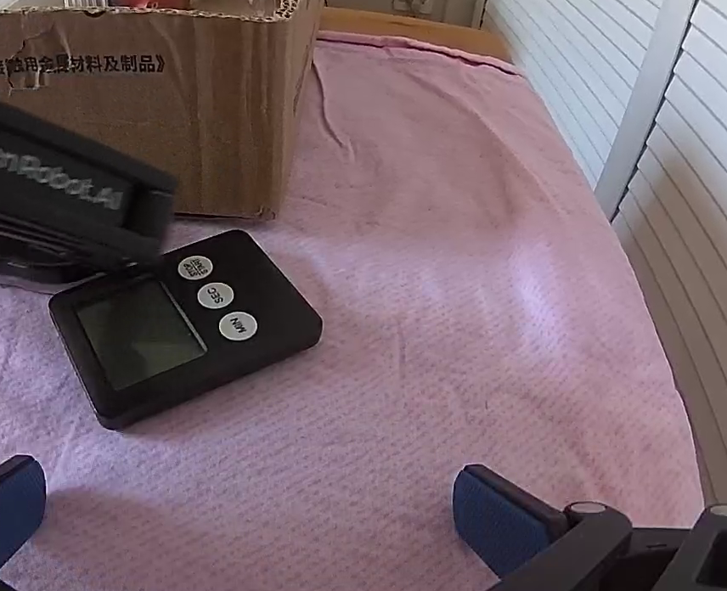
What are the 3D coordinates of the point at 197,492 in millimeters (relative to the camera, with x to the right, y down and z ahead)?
(-40, 49, 146)

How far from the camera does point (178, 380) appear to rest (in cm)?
16.2

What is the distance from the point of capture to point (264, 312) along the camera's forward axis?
182 mm

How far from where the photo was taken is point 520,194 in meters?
0.255

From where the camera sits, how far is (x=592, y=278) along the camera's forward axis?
225mm

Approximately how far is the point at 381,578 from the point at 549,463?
58 mm

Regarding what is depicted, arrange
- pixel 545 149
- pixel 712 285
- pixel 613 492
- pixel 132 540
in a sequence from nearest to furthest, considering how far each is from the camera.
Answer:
pixel 132 540, pixel 613 492, pixel 545 149, pixel 712 285

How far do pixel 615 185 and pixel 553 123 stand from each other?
304 mm

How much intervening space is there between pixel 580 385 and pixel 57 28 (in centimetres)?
19.2

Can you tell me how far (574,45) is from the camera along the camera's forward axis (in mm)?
784

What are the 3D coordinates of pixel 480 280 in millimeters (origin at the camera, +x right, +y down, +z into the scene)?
(41, -5, 221)

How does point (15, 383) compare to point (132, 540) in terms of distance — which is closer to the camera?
point (132, 540)

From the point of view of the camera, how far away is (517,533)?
0.106 m

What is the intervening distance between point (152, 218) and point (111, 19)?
8.3 centimetres

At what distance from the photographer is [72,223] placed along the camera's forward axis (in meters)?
0.110

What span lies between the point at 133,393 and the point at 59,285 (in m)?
0.057

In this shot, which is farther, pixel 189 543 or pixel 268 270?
pixel 268 270

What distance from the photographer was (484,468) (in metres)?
0.140

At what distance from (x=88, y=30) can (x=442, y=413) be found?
152 mm

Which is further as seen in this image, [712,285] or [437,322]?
[712,285]

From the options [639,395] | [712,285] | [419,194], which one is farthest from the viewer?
[712,285]

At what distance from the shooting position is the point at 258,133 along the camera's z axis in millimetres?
192

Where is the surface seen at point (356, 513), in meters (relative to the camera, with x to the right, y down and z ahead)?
(-0.001, 0.053, 0.150)
